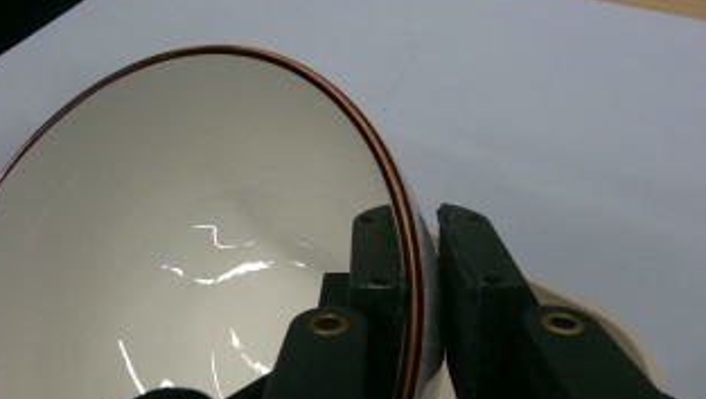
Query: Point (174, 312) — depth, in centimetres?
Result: 15.1 cm.
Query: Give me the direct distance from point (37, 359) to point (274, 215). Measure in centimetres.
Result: Around 7.9 cm.
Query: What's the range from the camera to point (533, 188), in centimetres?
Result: About 25.4 cm from the camera.
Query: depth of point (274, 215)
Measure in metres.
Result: It's 0.135 m away.
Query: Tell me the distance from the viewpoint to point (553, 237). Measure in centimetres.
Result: Point (553, 237) sits about 23.4 cm away.
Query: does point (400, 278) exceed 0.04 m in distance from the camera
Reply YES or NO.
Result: YES
